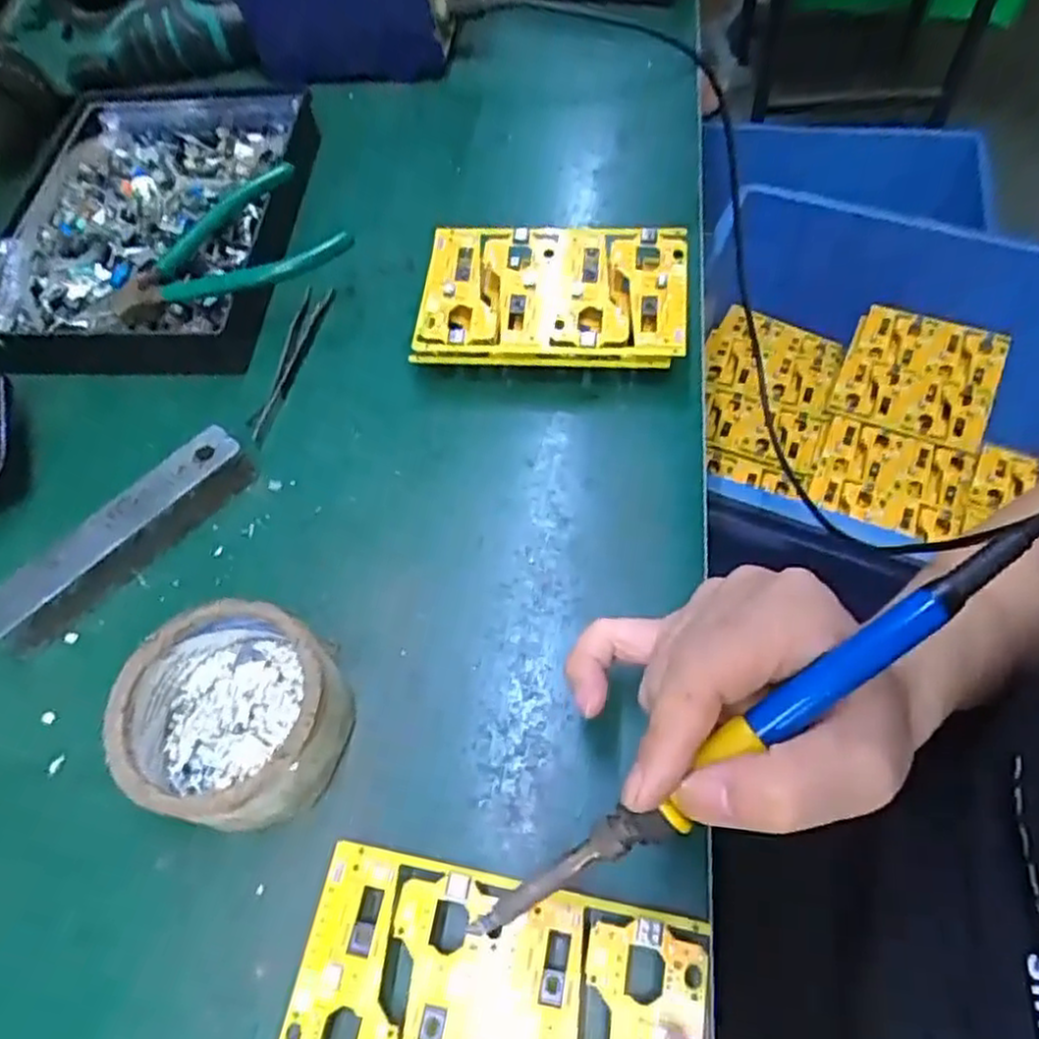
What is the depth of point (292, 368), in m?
0.42
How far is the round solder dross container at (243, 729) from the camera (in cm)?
30.6
